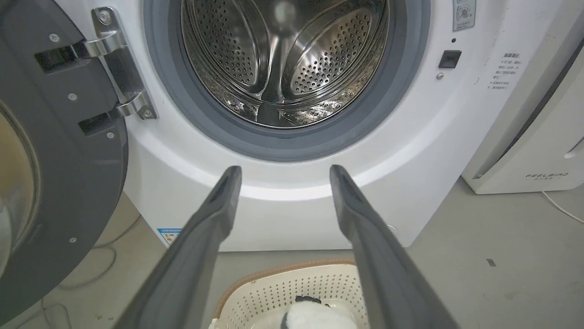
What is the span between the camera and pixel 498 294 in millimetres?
505

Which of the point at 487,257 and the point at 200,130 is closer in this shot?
the point at 200,130

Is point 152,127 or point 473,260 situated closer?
point 152,127

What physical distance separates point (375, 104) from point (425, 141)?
0.337ft

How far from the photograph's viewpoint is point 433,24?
257 millimetres

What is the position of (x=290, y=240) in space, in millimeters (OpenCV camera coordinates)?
(3, 193, 534)

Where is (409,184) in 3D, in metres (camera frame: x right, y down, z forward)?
(0.217, 0.046, 0.405)

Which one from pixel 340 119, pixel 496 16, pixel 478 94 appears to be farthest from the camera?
pixel 340 119

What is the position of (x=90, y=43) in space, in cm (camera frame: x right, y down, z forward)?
(-21.3, -12.4, 23.0)

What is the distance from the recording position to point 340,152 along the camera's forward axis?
382 millimetres

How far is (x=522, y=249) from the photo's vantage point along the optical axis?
585mm

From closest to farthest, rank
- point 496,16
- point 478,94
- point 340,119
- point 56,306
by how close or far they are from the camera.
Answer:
1. point 496,16
2. point 478,94
3. point 340,119
4. point 56,306

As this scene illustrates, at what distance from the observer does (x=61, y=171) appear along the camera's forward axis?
24.9 centimetres

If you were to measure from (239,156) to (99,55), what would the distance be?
22.1 centimetres

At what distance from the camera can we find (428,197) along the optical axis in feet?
1.417

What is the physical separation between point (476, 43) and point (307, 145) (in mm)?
261

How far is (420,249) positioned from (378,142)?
411mm

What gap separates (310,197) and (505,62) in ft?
1.115

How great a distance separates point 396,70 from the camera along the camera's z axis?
0.962ft

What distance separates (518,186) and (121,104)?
104.2cm

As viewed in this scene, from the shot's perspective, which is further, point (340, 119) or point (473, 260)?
point (473, 260)

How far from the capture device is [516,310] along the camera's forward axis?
0.475 metres

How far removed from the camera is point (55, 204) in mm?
257
